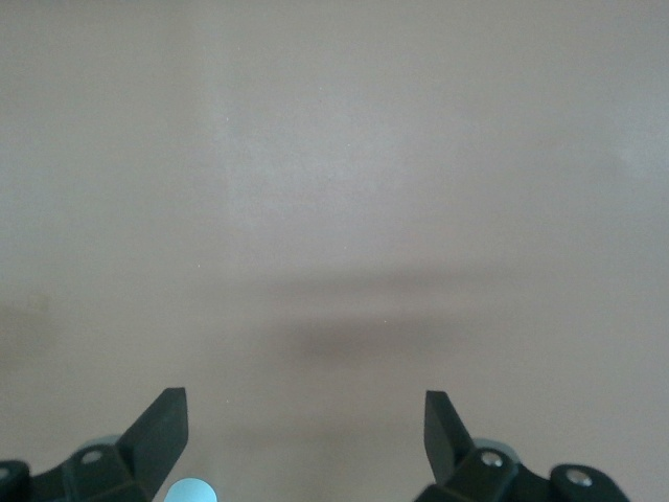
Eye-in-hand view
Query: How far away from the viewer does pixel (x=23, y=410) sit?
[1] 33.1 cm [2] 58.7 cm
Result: [2] 58.7 cm
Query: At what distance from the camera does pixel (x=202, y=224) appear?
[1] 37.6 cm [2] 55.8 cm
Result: [2] 55.8 cm
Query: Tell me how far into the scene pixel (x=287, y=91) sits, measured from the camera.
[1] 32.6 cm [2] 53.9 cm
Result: [2] 53.9 cm
